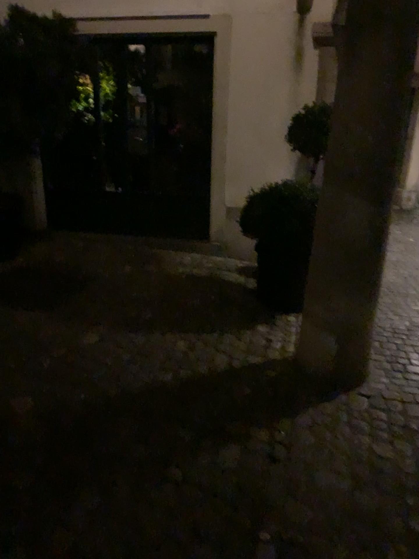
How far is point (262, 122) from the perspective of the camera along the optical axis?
4.28m

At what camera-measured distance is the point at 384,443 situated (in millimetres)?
2215

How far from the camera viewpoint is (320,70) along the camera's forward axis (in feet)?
13.3

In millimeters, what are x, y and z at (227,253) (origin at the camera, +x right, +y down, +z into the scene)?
(187, -205, 4746)

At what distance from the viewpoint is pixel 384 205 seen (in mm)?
2354

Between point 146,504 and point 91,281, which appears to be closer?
point 146,504

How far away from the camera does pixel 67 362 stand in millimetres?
2707

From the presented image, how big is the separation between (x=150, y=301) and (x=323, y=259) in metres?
1.57

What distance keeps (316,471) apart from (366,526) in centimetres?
30

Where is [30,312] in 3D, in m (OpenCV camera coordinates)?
(-1.28, 0.28, 3.33)

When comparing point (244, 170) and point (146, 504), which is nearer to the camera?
point (146, 504)

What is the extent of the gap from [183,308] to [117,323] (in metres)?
0.54

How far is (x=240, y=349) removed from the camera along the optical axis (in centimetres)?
301

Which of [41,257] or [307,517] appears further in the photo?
[41,257]

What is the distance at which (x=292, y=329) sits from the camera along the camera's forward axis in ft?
11.0

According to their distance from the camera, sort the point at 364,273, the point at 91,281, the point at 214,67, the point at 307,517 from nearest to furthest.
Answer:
the point at 307,517 → the point at 364,273 → the point at 91,281 → the point at 214,67

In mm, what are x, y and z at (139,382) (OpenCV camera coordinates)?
(-380, 599, 2561)

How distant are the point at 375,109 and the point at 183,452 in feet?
5.96

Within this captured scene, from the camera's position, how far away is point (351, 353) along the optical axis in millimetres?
2570

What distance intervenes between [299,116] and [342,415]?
2482 mm

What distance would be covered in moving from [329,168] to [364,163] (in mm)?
174

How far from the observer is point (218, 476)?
194 cm

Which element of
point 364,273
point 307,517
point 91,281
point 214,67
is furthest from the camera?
point 214,67
